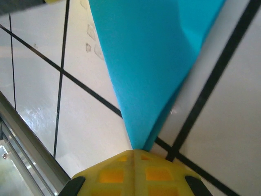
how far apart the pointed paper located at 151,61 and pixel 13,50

roughly 17.9 centimetres

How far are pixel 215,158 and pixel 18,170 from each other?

roughly 29.4 centimetres

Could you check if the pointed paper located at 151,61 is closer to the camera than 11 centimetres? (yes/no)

yes

